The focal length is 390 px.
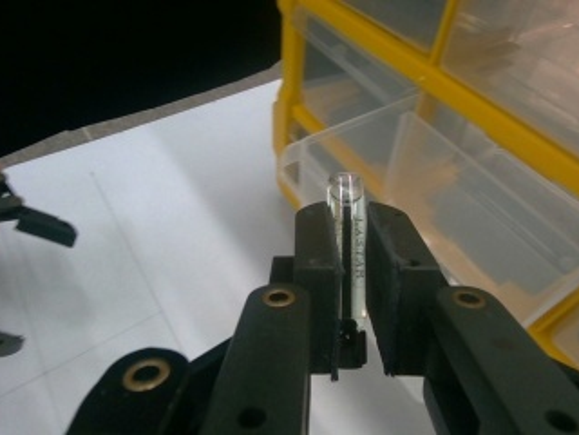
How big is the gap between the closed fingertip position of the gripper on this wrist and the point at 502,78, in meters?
0.123

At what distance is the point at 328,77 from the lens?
0.285 meters

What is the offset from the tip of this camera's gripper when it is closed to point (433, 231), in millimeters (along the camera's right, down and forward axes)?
(75, 2, 129)

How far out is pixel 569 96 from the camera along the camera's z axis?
0.153m

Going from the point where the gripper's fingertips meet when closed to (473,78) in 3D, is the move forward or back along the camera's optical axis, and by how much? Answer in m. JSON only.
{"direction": "forward", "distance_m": 0.071}

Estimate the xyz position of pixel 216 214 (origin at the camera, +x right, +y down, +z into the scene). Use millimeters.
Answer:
(-74, -3, 410)

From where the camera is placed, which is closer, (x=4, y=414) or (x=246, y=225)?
(x=4, y=414)

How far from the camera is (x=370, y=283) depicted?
0.295 feet

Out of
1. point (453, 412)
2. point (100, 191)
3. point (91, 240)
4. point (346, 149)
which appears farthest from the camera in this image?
point (100, 191)

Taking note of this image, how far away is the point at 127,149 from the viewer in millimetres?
468

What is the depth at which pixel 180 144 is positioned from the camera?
475mm

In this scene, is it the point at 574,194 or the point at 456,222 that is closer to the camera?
the point at 574,194

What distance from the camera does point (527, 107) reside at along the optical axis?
167 millimetres

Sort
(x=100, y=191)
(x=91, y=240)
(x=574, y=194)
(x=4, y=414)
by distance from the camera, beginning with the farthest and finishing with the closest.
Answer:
(x=100, y=191) > (x=91, y=240) > (x=4, y=414) > (x=574, y=194)

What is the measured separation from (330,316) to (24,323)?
1.136ft

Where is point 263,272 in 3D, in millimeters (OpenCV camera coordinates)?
(-23, 51, 368)

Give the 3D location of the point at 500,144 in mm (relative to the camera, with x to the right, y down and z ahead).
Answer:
(101, -35, 182)

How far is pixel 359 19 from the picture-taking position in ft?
0.756

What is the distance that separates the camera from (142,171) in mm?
446

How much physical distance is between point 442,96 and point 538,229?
0.082 metres

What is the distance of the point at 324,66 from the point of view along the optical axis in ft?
0.926

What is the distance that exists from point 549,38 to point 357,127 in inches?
3.54

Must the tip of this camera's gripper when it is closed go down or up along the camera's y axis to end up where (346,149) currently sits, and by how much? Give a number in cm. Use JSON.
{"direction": "up", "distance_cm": 4.2}

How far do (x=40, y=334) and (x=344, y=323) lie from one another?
32.7 centimetres

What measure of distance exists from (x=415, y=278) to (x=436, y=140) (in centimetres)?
14.9

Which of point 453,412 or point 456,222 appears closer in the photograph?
point 453,412
